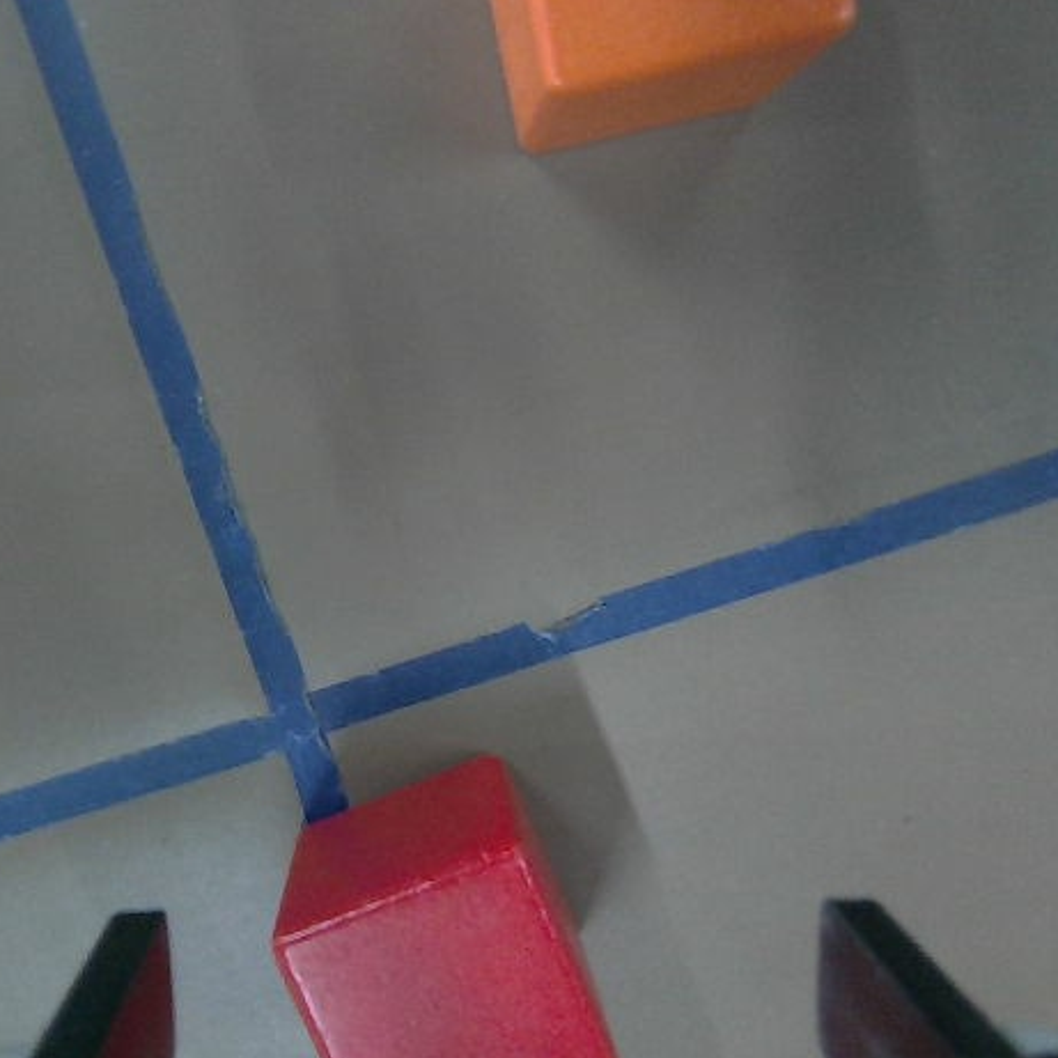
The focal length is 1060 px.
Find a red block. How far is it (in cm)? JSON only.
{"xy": [428, 939], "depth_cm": 18.8}
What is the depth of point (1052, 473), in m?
0.222
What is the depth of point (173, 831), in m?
0.236
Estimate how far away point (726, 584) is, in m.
0.226
